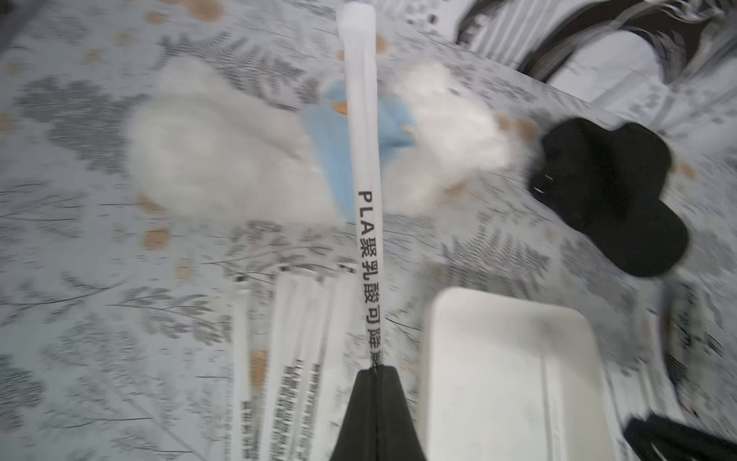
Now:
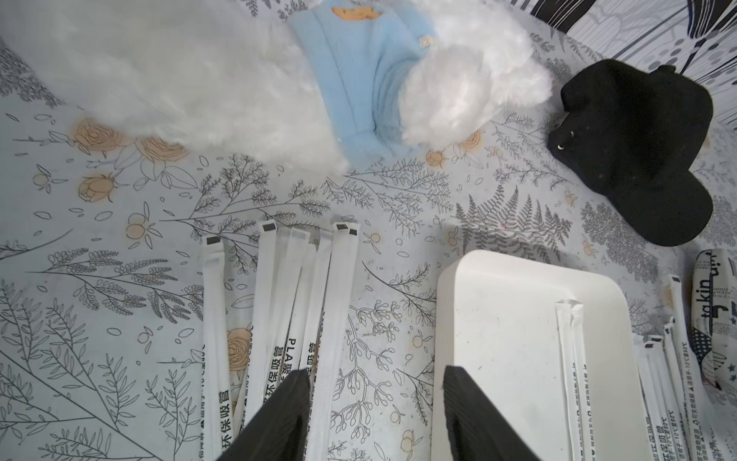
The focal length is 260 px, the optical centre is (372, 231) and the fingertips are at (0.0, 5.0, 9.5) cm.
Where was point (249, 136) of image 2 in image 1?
[272, 212]
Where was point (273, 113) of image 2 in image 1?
[289, 196]
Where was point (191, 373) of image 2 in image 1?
[221, 386]
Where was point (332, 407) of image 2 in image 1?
[331, 418]
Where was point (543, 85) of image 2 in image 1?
[503, 155]
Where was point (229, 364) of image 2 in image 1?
[249, 380]
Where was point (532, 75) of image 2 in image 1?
[493, 147]
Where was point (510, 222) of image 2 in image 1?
[492, 259]
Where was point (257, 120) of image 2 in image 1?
[277, 202]
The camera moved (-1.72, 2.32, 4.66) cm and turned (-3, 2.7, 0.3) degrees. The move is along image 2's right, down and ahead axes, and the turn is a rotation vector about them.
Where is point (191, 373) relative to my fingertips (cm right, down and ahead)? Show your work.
In image 1: (221, 386)
Lens distortion: small
Without the rotation = (221, 386) rotated by (3, -2.7, -0.3) degrees = (210, 373)
Disparity in x = 210 − 191 = 19 px
Pixels from centre = 210 − 372 = -162 px
Depth = (focal length × move right − pixels from centre × move ahead) / disparity = (260 × (-1.72) − (-162) × 4.66) / 19 = (-447.2 − (-754.92)) / 19 = 307.72 / 19 = 16.2 cm
Right of the camera ≈ -11.3 cm
Down from the camera ≈ 8.3 cm
From the fingertips = (right, down, depth) − fingertips = (-11.3, 8.3, 16.2) − (0.0, 5.0, 9.5) = (-11.3, 3.3, 6.7) cm
Is that point where the fingertips would close? no
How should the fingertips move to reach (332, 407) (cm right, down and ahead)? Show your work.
In image 1: (331, 418)
Lens distortion: small
Without the rotation = (331, 418) rotated by (3, -2.7, -0.3) degrees = (321, 400)
Disparity in x = 321 − 332 = -11 px
Pixels from centre = 321 − 372 = -51 px
Depth = (focal length × move right − pixels from centre × move ahead) / disparity = (260 × (-1.72) − (-51) × 4.66) / (-11) = (-447.2 − (-237.66)) / (-11) = -209.54 / (-11) = 19.0 cm
Right of the camera ≈ -2.9 cm
Down from the camera ≈ 12.0 cm
From the fingertips = (right, down, depth) − fingertips = (-2.9, 12.0, 19.0) − (0.0, 5.0, 9.5) = (-2.9, 7.0, 9.5) cm
Is that point where the fingertips would close? no
